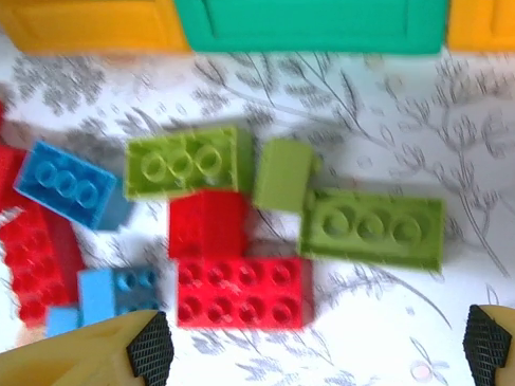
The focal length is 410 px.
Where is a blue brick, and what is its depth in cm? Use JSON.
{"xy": [75, 188], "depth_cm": 22.3}
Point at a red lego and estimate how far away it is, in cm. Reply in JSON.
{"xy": [242, 292], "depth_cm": 18.8}
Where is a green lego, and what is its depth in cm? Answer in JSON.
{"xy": [350, 225], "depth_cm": 18.9}
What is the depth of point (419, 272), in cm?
18.6
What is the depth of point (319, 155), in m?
0.21
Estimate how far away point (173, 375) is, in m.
0.21
